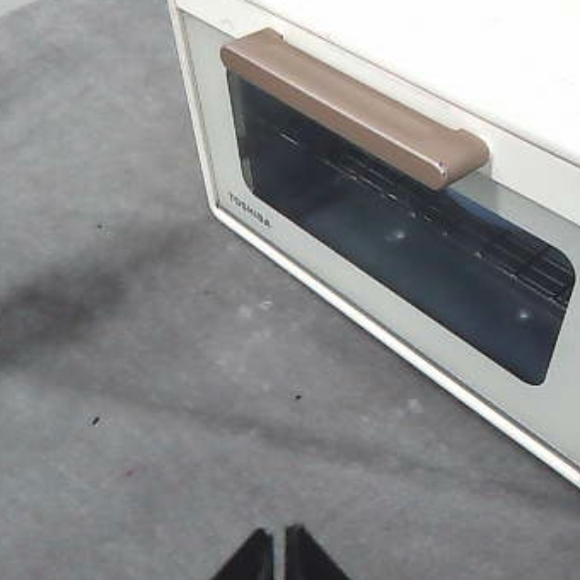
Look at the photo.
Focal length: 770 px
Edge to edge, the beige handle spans 0.025 m.
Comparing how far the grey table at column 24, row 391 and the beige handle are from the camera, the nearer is the beige handle.
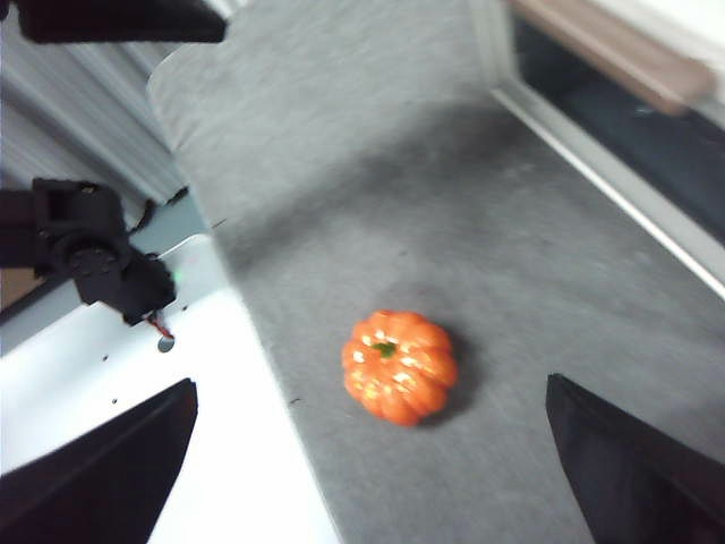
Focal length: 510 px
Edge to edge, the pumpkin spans 0.083 m.
